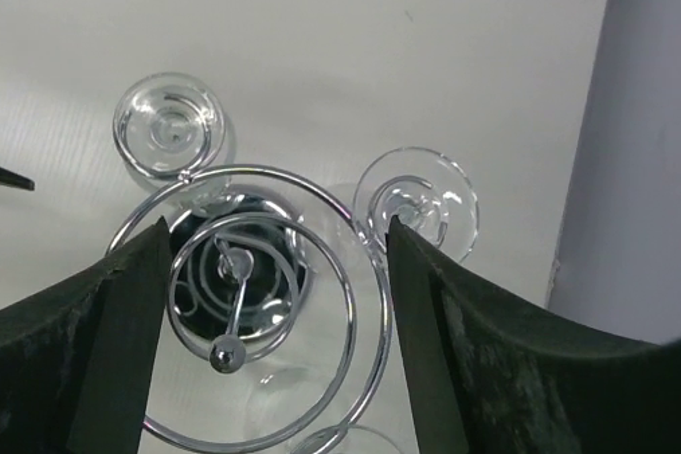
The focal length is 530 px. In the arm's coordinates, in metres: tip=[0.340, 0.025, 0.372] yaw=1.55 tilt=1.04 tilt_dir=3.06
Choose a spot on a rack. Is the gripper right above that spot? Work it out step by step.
Rack: pixel (227, 353)
Spot straight below the gripper: (257, 250)
Offset right in the picture ~ -0.016 m
Offset up in the picture ~ -0.040 m
Picture right, in the arm's axes = (cos(yaw), sin(yaw)) = (cos(1.55), sin(1.55)) = (0.021, 1.000)
Picture up, in the arm's axes = (-sin(yaw), cos(yaw)) = (-1.000, 0.021)
Move = offset right * picture right + offset up * picture up = -0.016 * (0.021, 1.000) + (-0.040) * (-1.000, 0.021) = (0.040, -0.017) m
Target = tip + move = (0.340, 0.025) + (0.040, -0.017) = (0.380, 0.008) m
Distance to move = sqrt(0.040**2 + (-0.017)**2) = 0.043 m
Lined up (within 0.02 m)? 0.043 >= 0.02, so no
